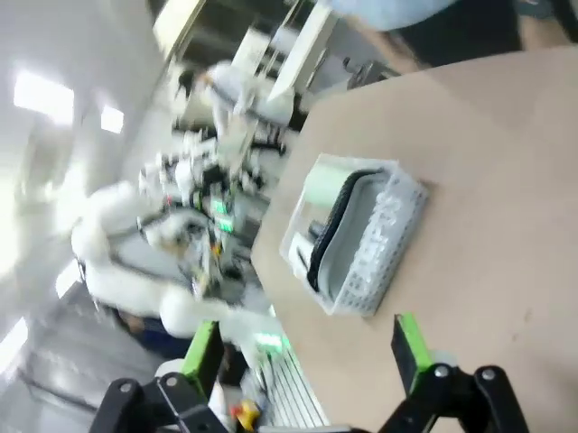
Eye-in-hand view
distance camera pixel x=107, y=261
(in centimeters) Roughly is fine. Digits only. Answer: 86
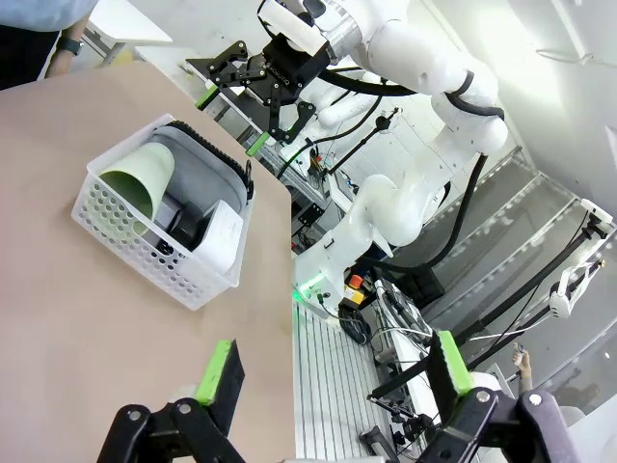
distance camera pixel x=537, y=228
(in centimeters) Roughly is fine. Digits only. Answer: 335
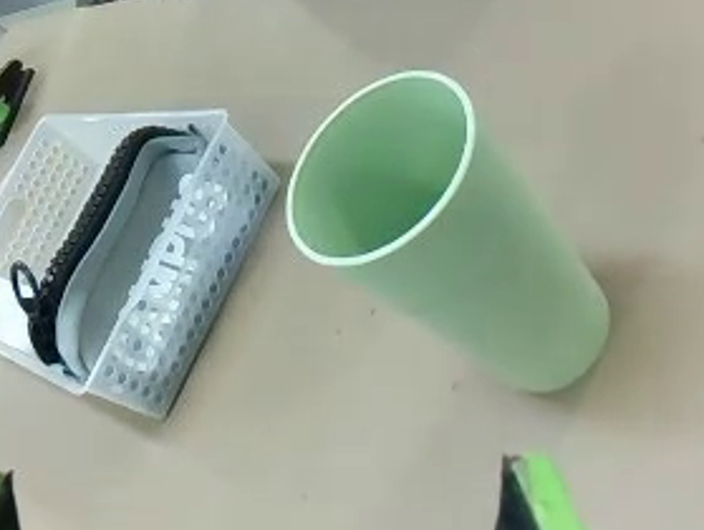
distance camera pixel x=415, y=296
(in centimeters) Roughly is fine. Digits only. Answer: 35
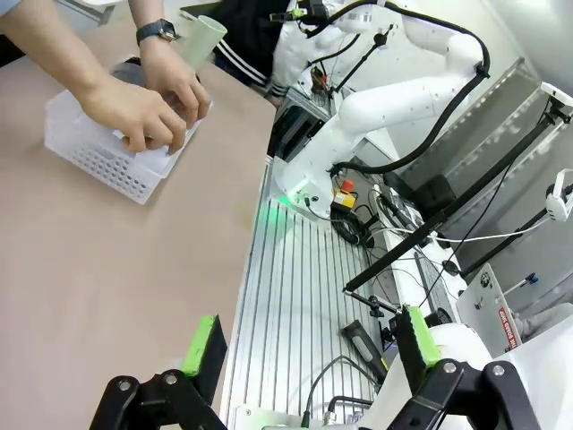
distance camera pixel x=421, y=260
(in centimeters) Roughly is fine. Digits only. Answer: 114
